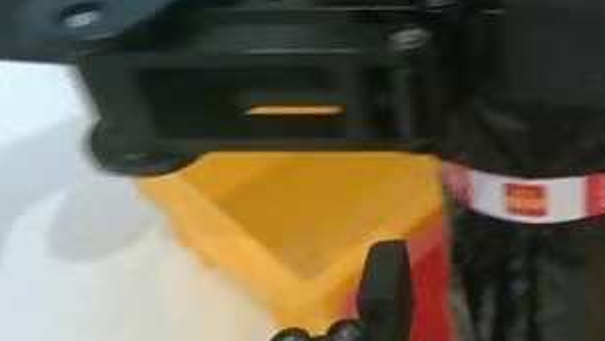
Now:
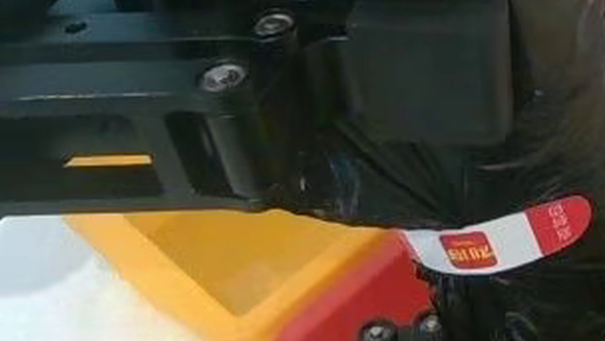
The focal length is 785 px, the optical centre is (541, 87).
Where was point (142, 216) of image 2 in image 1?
[200, 189]
